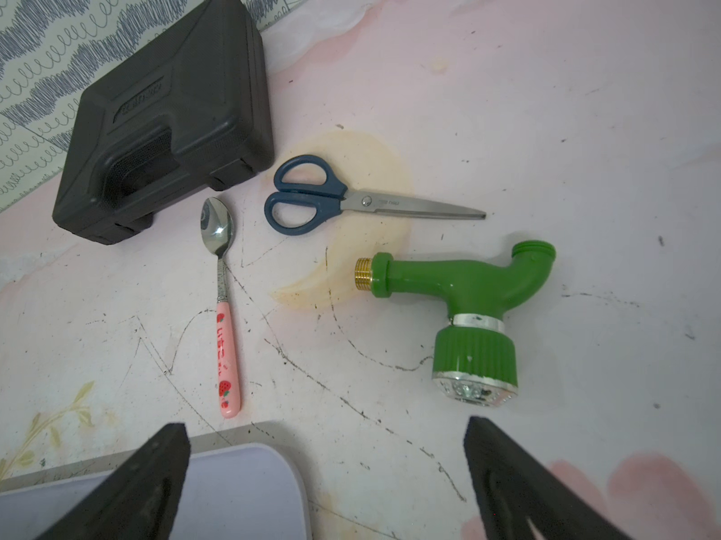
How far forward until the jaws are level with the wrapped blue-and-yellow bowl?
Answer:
This photo doesn't show any wrapped blue-and-yellow bowl.
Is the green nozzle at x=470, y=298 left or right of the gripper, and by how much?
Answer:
Right: 0.077 metres
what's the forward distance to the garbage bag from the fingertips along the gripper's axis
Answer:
I can't find the garbage bag in this picture.
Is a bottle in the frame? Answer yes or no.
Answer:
No
